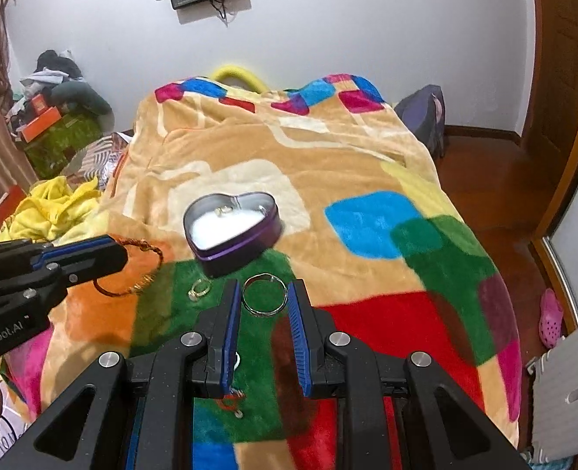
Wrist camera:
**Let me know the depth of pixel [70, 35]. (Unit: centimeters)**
Around 93.1 cm

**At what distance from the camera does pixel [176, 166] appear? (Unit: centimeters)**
Around 40.3 cm

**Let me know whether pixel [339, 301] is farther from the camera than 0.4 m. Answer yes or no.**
No

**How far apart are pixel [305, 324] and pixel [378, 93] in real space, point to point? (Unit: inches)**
Around 30.6 in

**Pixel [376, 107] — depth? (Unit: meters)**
Around 0.643 m

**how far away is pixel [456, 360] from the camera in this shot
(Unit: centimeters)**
Around 15.9 cm

